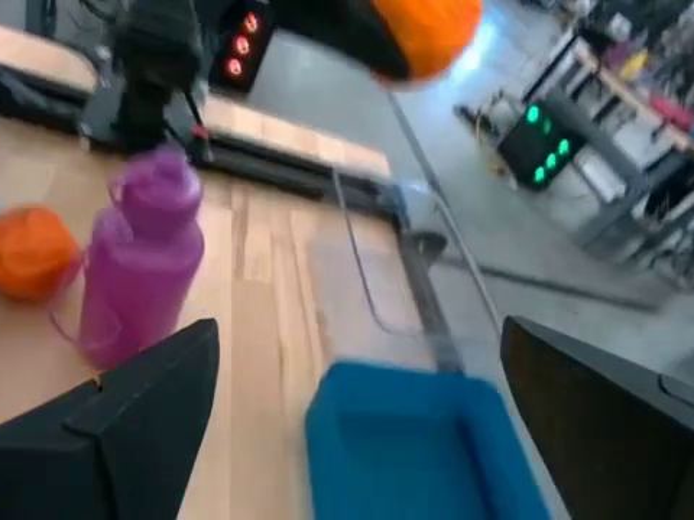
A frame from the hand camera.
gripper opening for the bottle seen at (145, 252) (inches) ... 2.6
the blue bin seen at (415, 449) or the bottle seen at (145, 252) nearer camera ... bottle
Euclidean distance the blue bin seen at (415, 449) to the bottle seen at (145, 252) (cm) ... 31.3
